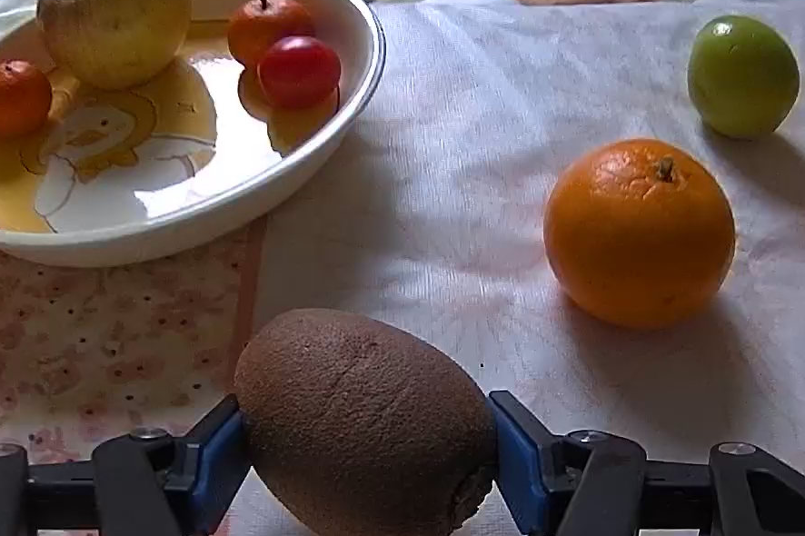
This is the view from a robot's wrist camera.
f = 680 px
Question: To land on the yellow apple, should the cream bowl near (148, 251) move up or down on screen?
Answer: up

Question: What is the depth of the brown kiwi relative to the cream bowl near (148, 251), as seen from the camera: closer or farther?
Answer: closer

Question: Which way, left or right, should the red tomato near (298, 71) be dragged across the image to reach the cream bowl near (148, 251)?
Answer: left

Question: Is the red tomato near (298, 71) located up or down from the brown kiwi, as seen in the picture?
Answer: up

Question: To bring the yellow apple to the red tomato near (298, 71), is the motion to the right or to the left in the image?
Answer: right

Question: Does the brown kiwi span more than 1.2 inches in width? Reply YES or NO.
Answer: YES

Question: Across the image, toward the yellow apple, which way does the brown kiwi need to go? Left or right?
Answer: left

